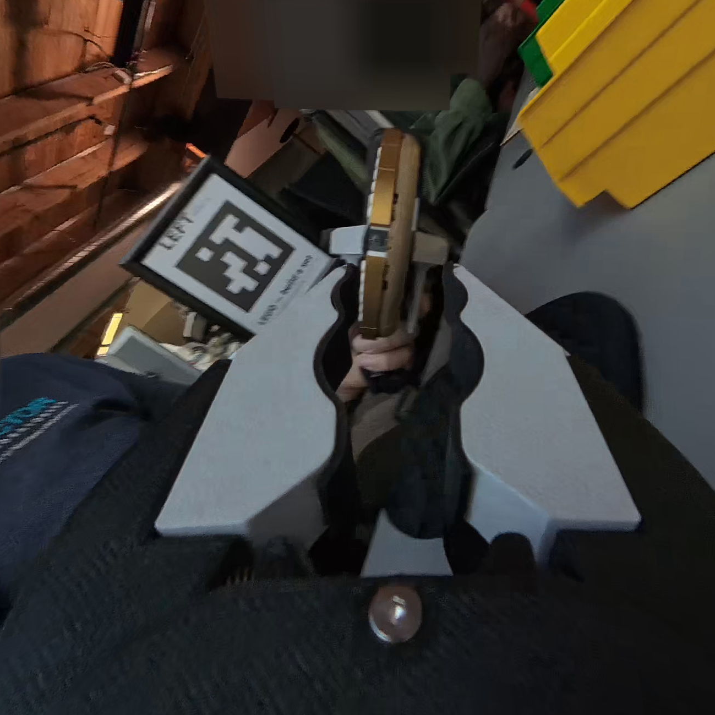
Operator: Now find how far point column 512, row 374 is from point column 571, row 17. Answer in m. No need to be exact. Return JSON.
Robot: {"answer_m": 0.42}
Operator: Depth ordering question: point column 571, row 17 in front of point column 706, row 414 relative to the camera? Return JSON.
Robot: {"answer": false}
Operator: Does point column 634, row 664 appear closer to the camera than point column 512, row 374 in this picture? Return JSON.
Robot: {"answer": true}
